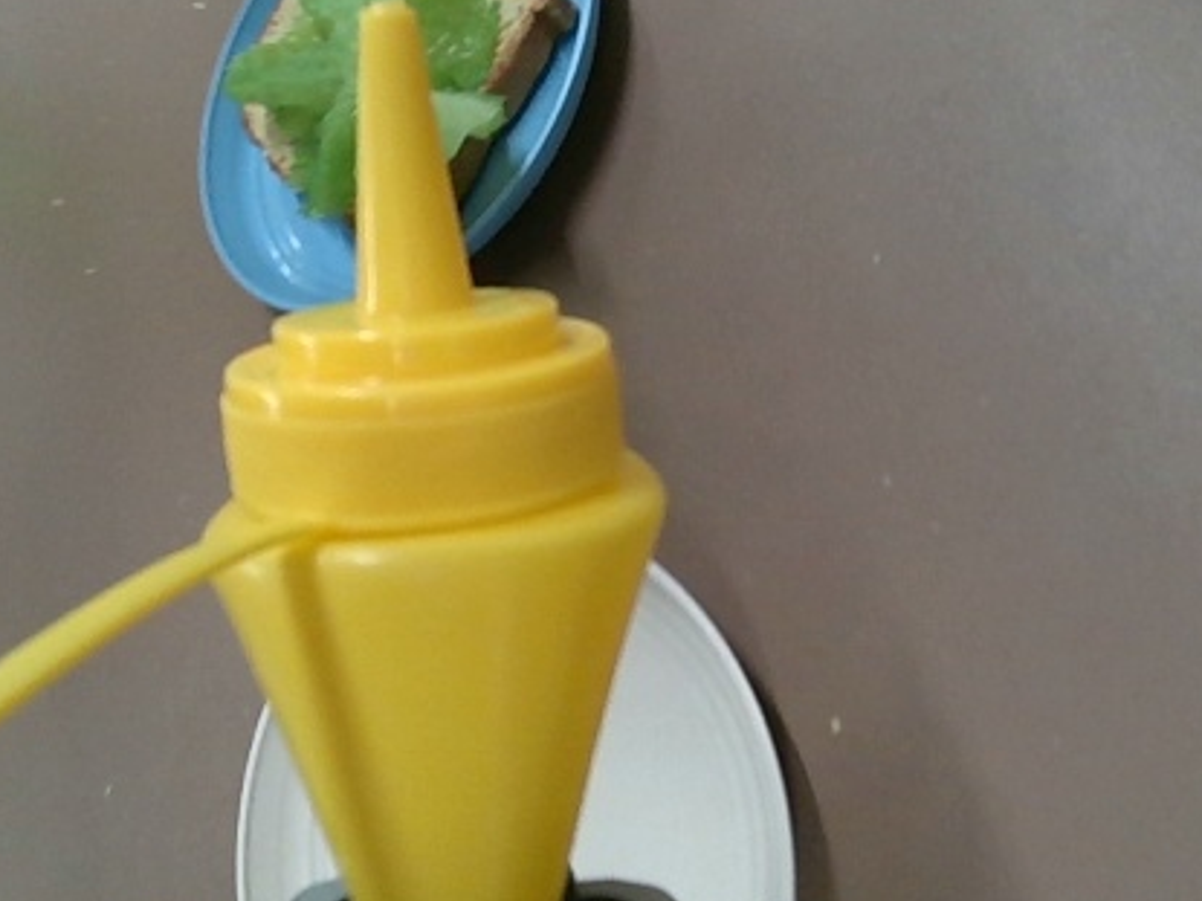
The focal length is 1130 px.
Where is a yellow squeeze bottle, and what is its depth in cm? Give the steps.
Pixel: (430, 424)
Opposite edges: (224, 512), (629, 614)
Span in pixels = sqrt((629 - 224)**2 + (614 - 512)**2) = 418 px
Real span ~ 3.6 cm
Depth = focal length * real span / span in pixels = 1130 * 3.6 / 418 = 9.7 cm
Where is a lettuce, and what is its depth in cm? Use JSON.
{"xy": [299, 70], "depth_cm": 42.0}
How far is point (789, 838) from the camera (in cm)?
28.1
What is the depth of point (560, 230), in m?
0.389
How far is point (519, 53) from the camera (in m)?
0.390
